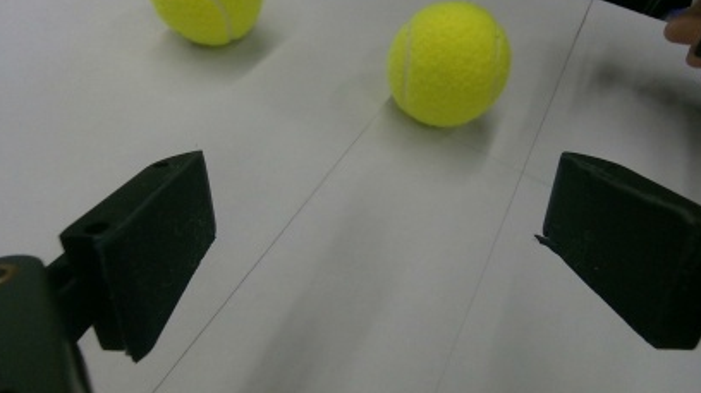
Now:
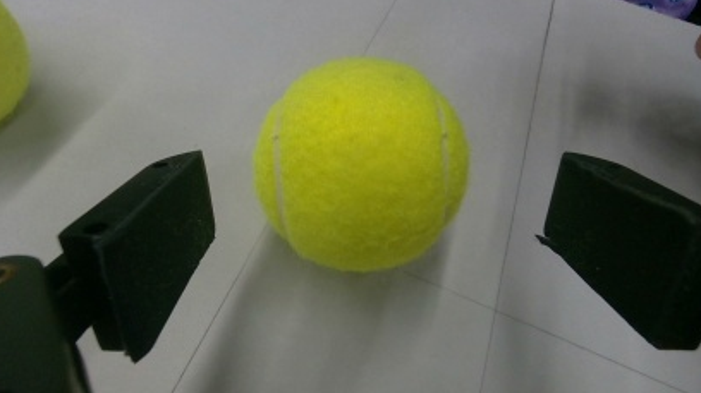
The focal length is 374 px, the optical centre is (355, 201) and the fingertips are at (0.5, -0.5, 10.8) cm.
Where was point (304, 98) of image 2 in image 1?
[426, 13]
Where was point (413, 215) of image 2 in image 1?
[475, 84]
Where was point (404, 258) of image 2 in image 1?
[466, 116]
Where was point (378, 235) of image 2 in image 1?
[453, 99]
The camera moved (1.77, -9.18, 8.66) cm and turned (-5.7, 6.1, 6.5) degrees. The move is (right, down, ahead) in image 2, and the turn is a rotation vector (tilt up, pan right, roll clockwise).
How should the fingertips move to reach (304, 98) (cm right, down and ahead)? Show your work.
Match in image 1: (426, 13)
Lens distortion: small
Without the rotation = (426, 13) rotated by (5.7, -6.1, -6.5) degrees = (364, -39)
Disparity in y = -39 − 98 = -137 px
Pixels from centre = -39 − 201 = -240 px
Depth = (focal length × move down − pixels from centre × move ahead) / disparity = (374 × (-9.18) − (-240) × 8.66) / (-137) = (-3433.32 − (-2078.4)) / (-137) = -1354.92 / (-137) = 9.9 cm
Right of the camera = (x − centre x) × depth / focal length = (304 − 355) × 9.9 / 374 = -1.4 cm
Down from the camera = (y − centre y) × depth / focal length = (98 − 201) × 9.9 / 374 = -2.7 cm
Offset = (right, down, depth) − fingertips = (-1.4, -2.7, 9.9) − (0.5, -0.5, 10.8) = (-1.9, -2.2, -0.9) cm
Is that point where the fingertips would close? no
